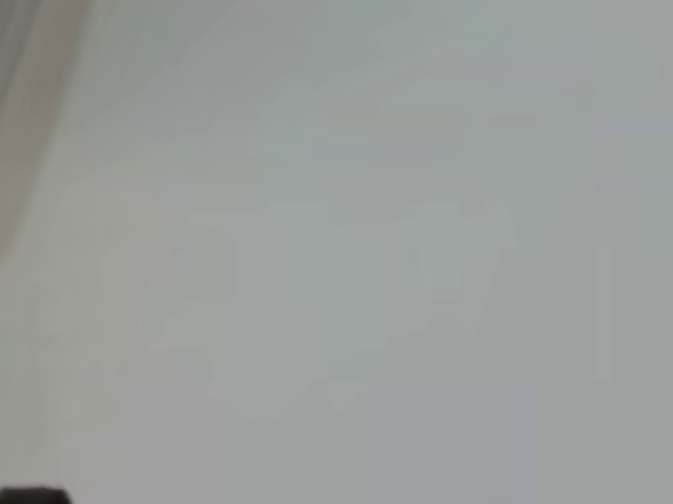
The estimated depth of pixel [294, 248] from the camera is 0.514m.
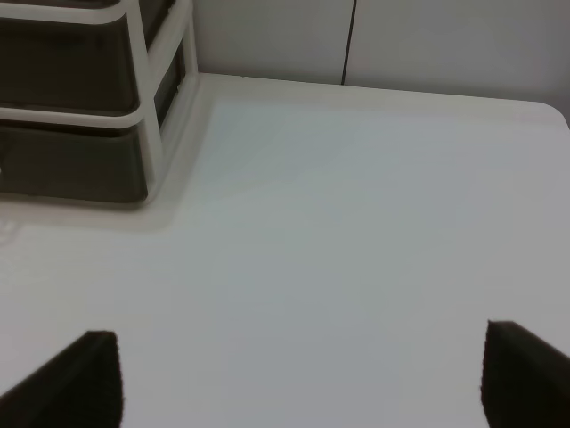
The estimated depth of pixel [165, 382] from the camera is 0.401m.
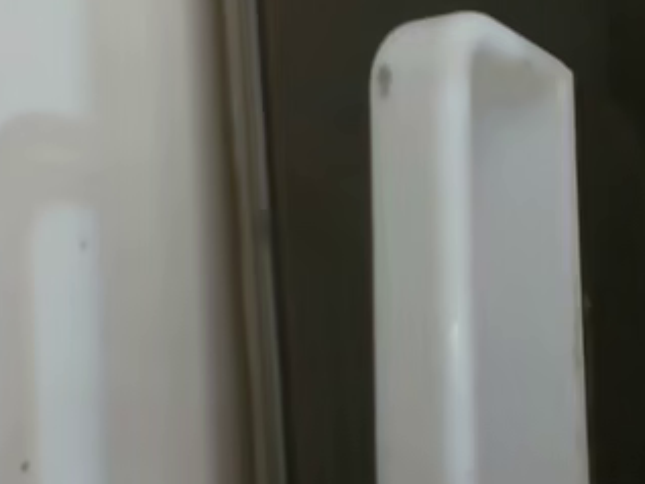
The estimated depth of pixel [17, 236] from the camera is 0.172m.
